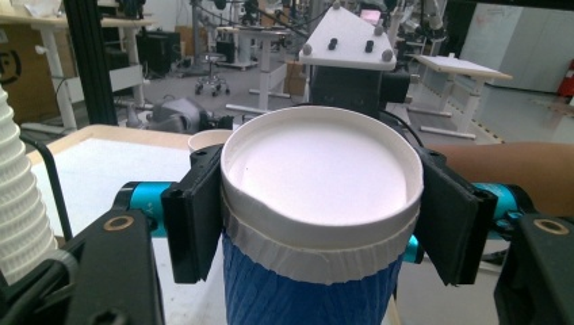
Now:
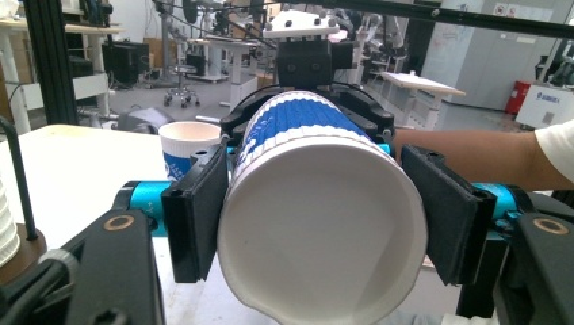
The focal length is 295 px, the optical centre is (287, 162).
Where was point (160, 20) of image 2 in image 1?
[190, 9]
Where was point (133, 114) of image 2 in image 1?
[166, 105]
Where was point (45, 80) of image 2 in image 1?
[85, 76]
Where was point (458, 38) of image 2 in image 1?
[505, 14]
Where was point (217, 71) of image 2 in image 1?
[246, 57]
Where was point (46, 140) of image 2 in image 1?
[85, 142]
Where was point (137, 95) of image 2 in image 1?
[170, 84]
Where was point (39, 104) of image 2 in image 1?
[81, 98]
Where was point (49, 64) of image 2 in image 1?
[88, 60]
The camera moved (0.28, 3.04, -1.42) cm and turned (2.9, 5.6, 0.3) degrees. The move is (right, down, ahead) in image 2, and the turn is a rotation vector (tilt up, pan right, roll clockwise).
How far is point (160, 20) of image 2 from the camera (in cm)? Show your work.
Match in image 1: (190, 9)
Lens distortion: small
Without the rotation = (190, 9) rotated by (-2.9, -5.6, -0.3) degrees = (159, 23)
Parallax in y = 23 - 20 = 3 px, too small to triangulate
Estimated depth ~ 393.7 cm
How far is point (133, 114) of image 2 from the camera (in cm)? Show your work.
Match in image 1: (166, 105)
Lens distortion: small
Without the rotation = (166, 105) rotated by (-2.9, -5.6, -0.3) degrees = (132, 119)
Parallax in y = 119 - 114 = 5 px, too small to triangulate
Estimated depth ~ 188.8 cm
